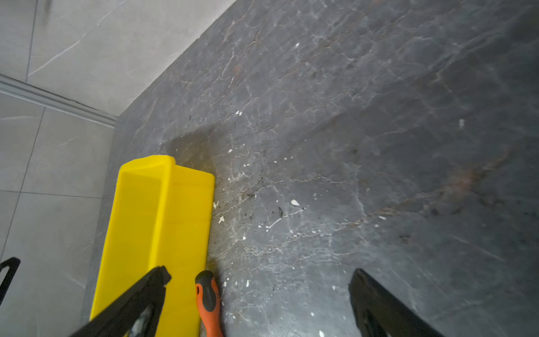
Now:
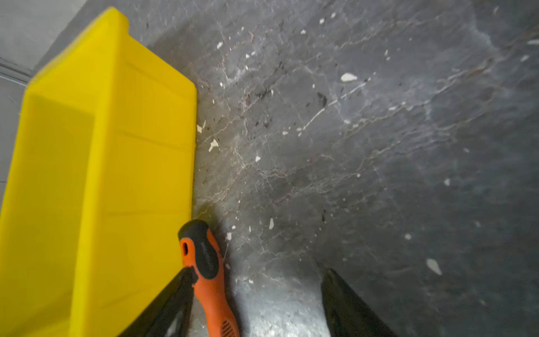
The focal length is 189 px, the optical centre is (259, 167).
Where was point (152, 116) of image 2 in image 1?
[185, 209]
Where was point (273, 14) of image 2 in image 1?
[261, 142]
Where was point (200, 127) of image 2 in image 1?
[215, 204]
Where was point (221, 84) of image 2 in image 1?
[229, 179]
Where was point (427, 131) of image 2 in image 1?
[328, 253]
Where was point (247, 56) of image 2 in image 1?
[244, 165]
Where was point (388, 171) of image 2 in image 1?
[307, 271]
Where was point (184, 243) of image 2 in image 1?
[197, 287]
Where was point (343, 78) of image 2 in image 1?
[292, 202]
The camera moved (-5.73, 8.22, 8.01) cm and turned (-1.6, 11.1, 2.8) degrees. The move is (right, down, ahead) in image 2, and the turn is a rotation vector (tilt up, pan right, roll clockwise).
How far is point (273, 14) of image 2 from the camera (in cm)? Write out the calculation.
Match in image 1: (261, 142)
Lens distortion: small, but non-square pixels can throw off triangulation
Estimated depth ≈ 15.6 cm
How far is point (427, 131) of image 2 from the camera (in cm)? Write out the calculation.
Match in image 1: (328, 253)
Lens distortion: small, but non-square pixels can throw off triangulation
Estimated depth ≈ 9.9 cm
